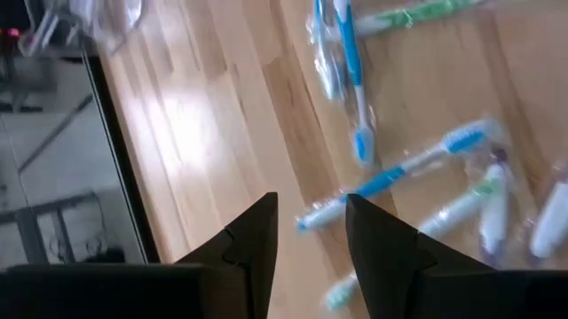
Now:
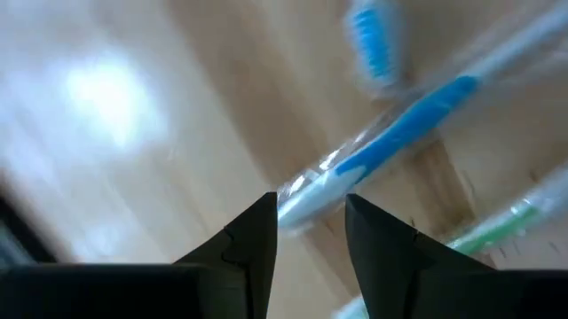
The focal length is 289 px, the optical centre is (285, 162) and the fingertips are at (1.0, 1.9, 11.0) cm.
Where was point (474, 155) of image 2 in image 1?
[405, 202]
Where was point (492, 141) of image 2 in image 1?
[412, 198]
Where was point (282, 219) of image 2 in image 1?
[308, 222]
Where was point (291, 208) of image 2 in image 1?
[314, 218]
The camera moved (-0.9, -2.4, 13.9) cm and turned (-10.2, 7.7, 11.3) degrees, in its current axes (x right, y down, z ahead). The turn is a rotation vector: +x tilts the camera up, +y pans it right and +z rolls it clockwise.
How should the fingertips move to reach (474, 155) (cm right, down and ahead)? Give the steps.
Same point in image 1: (405, 202)
Lens distortion: small
Corrected for the turn = (405, 202) rotated by (10.2, -7.7, -11.3) degrees = (362, 131)
Parallax in x = 362 - 474 = -112 px
Pixels from centre = 362 - 285 = 77 px
Depth = (focal length * move right - pixels from centre * move ahead) / parallax = (289 * (-0.9) - 77 * 13.9) / (-112) = (-260.1 - 1070.3) / (-112) = -1330.4 / (-112) = 11.9 cm
Right of the camera = (x - centre x) * depth / focal length = (474 - 285) * 11.9 / 289 = 7.8 cm
Down from the camera = (y - centre y) * depth / focal length = (155 - 162) * 11.9 / 289 = -0.3 cm
From the fingertips = (right, down, depth) - fingertips = (7.8, -0.3, 11.9) - (1.0, 1.9, 11.0) = (6.8, -2.2, 0.9) cm
Between the fingers? no
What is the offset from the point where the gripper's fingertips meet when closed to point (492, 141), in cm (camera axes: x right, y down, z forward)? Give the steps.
Same point in image 1: (412, 198)
Lens distortion: small
Corrected for the turn = (412, 198) rotated by (10.2, -7.7, -11.3) degrees = (368, 125)
Parallax in x = 368 - 492 = -124 px
Pixels from centre = 368 - 285 = 83 px
Depth = (focal length * move right - pixels from centre * move ahead) / parallax = (289 * (-0.9) - 83 * 13.9) / (-124) = (-260.1 - 1153.7) / (-124) = -1413.8 / (-124) = 11.4 cm
Right of the camera = (x - centre x) * depth / focal length = (492 - 285) * 11.4 / 289 = 8.2 cm
Down from the camera = (y - centre y) * depth / focal length = (141 - 162) * 11.4 / 289 = -0.8 cm
From the fingertips = (right, down, depth) - fingertips = (8.2, -0.8, 11.4) - (1.0, 1.9, 11.0) = (7.2, -2.7, 0.4) cm
Between the fingers? no
